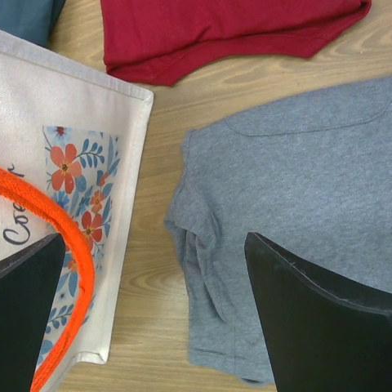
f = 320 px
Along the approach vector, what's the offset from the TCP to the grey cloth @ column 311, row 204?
3.9 inches
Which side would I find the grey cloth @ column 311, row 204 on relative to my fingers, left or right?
right
